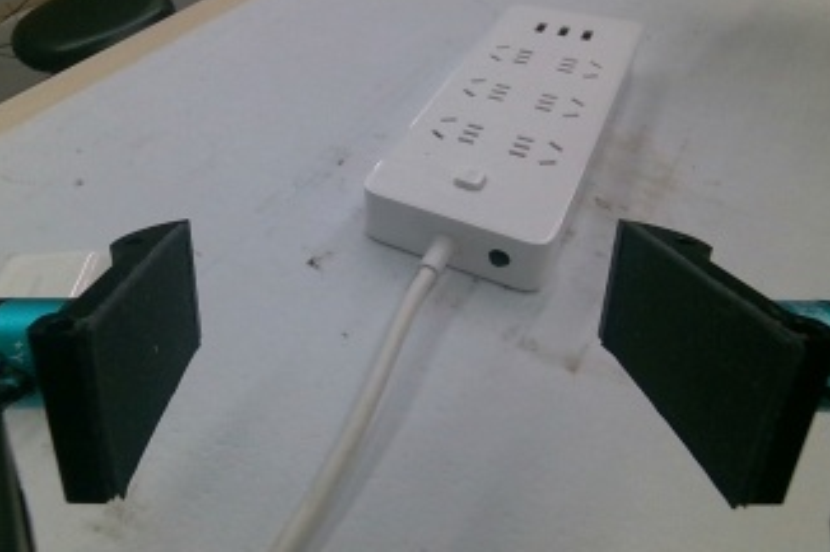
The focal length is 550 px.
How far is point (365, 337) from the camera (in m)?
0.222
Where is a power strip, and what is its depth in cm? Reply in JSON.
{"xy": [477, 181], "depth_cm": 23.8}
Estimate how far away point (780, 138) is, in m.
0.301
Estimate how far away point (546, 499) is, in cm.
17.2
